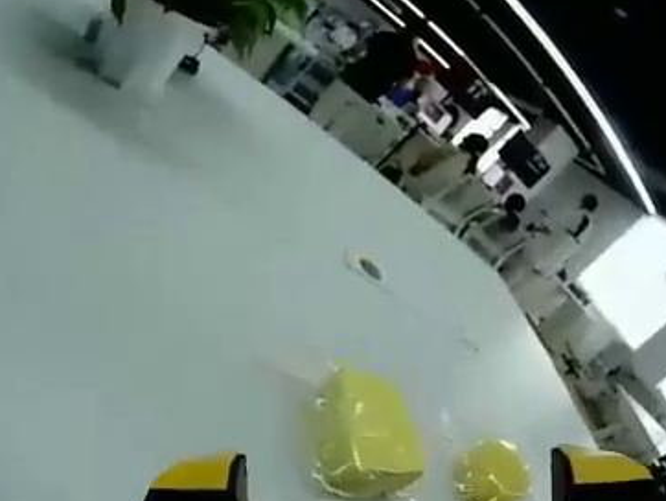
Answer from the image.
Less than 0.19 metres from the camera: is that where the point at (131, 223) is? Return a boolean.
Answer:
false
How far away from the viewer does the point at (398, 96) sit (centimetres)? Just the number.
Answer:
490.9
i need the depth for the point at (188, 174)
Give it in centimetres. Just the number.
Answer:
42.7
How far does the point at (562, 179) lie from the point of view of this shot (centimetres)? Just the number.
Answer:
595.4
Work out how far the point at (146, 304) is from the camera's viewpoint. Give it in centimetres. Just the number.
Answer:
26.3
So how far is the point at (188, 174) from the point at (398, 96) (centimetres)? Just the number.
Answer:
500.0
